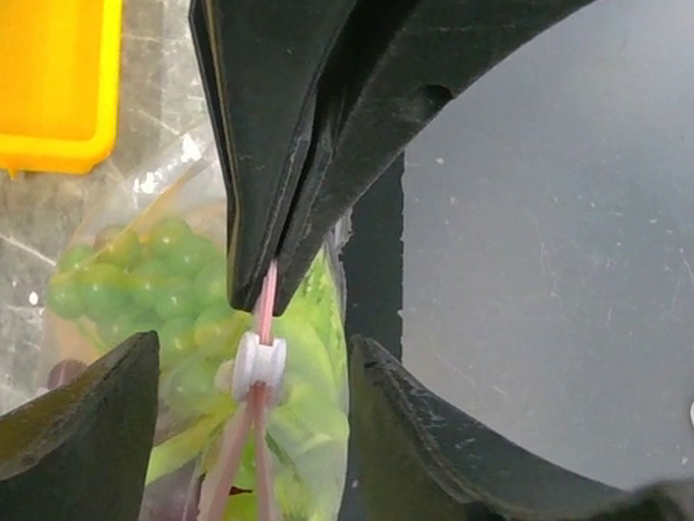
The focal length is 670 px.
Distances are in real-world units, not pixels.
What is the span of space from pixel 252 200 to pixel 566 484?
0.084 m

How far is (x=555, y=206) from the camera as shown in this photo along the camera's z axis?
56.4 centimetres

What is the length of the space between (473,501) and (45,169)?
0.421 metres

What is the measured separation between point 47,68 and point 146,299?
0.293 m

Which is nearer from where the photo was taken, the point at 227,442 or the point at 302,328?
the point at 227,442

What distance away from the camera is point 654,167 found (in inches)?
24.14

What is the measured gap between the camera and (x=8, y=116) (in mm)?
431

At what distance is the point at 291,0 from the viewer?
91mm

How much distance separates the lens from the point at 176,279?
234 millimetres

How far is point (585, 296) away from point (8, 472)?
1.740ft

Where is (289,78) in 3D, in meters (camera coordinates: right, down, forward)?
(-0.010, -0.030, 0.109)

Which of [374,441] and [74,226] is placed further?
[74,226]

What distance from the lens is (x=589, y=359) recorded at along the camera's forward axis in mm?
535

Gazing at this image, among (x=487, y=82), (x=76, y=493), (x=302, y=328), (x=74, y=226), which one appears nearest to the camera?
(x=76, y=493)

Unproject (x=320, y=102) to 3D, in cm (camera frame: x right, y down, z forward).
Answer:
(-0.5, -2.9, 12.4)

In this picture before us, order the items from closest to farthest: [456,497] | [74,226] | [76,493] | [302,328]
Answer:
[456,497], [76,493], [302,328], [74,226]

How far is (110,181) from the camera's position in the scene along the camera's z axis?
17.56 inches

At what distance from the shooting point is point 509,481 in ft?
0.235

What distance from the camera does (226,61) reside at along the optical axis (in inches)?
4.11

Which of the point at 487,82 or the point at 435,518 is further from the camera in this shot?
the point at 487,82

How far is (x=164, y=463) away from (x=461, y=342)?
1.161 ft

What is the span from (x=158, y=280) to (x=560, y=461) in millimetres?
374

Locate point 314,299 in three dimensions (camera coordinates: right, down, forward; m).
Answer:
(-0.011, 0.013, 0.218)
